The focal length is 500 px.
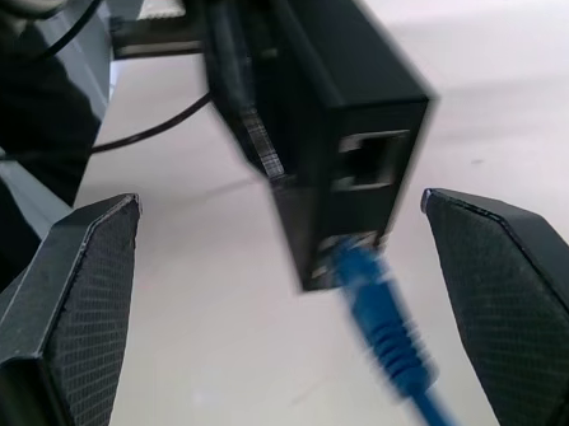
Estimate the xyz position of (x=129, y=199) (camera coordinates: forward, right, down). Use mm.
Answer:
(95, -30, -3)

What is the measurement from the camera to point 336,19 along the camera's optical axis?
0.368 feet

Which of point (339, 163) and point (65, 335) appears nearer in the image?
point (65, 335)

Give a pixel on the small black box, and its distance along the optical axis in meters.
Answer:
(344, 132), 0.096 meters

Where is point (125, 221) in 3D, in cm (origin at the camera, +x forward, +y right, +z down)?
(9.0, -2.9, 0.2)

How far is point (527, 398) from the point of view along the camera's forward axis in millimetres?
74

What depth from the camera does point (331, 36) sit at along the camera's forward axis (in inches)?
4.26

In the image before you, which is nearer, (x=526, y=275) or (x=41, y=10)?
(x=526, y=275)

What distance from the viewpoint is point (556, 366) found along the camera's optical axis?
2.66 inches

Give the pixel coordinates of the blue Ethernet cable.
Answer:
(386, 337)

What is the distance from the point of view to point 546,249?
7.4 centimetres

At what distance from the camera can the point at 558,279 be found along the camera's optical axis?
69 millimetres

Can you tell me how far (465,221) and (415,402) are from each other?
3.2 centimetres

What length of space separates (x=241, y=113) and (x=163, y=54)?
50 millimetres

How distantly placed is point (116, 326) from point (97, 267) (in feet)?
0.043

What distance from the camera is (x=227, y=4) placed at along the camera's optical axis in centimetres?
13.0

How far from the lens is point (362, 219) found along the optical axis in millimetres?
114

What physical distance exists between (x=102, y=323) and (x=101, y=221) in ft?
0.053

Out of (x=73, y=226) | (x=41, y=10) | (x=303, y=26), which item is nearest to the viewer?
(x=73, y=226)
